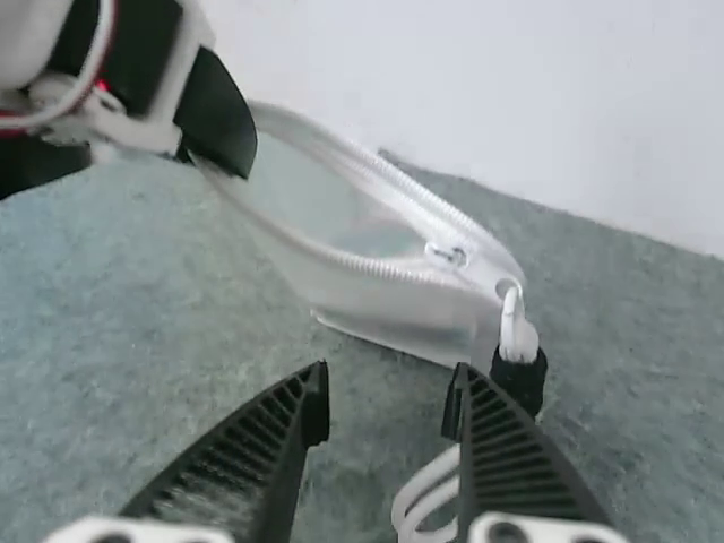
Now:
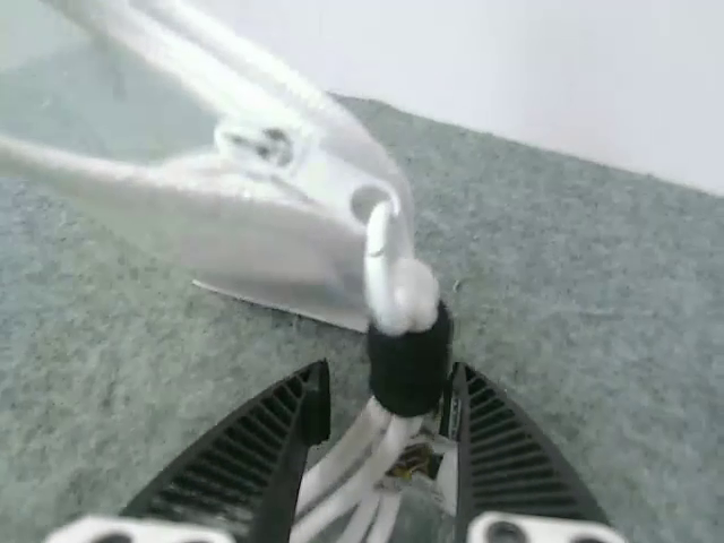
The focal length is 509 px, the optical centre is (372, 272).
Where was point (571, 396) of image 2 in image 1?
[630, 436]
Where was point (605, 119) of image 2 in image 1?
[671, 205]
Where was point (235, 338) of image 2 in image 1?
[351, 366]
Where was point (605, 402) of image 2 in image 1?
[660, 444]
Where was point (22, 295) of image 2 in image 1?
[187, 320]
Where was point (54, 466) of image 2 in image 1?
hidden
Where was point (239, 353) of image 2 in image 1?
[354, 377]
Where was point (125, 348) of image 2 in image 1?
[267, 366]
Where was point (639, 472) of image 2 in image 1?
[686, 502]
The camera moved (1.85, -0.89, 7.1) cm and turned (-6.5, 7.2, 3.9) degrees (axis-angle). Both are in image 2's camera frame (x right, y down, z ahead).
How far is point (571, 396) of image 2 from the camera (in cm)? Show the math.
Match in image 1: (630, 436)
Lens distortion: small
With the camera's turn undone = (630, 436) rotated by (6.5, -7.2, -3.9) degrees = (556, 353)
Parallax in y = 353 - 396 = -43 px
Pixels from centre = 353 - 272 = 81 px
Depth = (focal length · move down - pixels from centre · move ahead) / parallax = (509 · (-0.89) - 81 · 7.1) / (-43) = (-453.01 - 575.1) / (-43) = -1028.11 / (-43) = 23.9 cm
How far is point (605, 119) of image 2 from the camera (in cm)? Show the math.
Match in image 1: (671, 205)
Lens distortion: small
With the camera's turn undone = (671, 205) rotated by (6.5, -7.2, -3.9) degrees = (589, 134)
Parallax in x = 589 - 605 = -16 px
Pixels from centre = 589 - 372 = 217 px
Depth = (focal length · move right - pixels from centre · move ahead) / parallax = (509 · 1.85 - 217 · 7.1) / (-16) = (941.65 - 1540.7) / (-16) = -599.05 / (-16) = 37.4 cm
